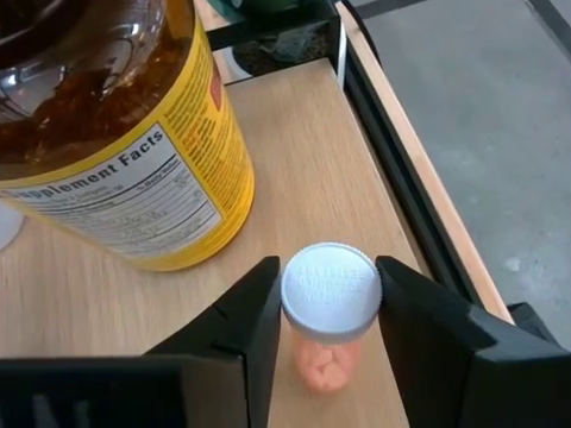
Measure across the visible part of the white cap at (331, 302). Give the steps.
True size: about 2.6 cm
Edges: (331, 243), (331, 342)
Size in the image = 342 - 243 = 99 px
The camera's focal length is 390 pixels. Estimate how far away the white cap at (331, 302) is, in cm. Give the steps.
Distance from the camera = focal length * true size / size in the image = 390 * 2.6 / 99 = 10.2 cm
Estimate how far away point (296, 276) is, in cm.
10.0
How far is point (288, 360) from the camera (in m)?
0.156
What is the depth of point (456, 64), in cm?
139.7
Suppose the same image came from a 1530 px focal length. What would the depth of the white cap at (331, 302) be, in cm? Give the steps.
Distance from the camera = focal length * true size / size in the image = 1530 * 2.6 / 99 = 40.2 cm
